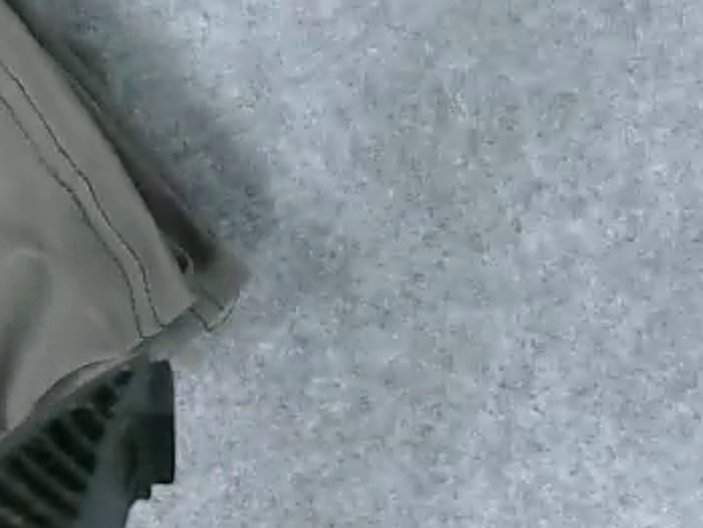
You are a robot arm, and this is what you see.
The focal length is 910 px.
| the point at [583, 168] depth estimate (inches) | 10.7 |
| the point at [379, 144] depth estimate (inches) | 10.4 |
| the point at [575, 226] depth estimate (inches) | 10.7 |
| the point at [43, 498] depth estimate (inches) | 3.9 |
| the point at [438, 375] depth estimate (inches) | 10.7 |
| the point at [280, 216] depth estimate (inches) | 10.3 |
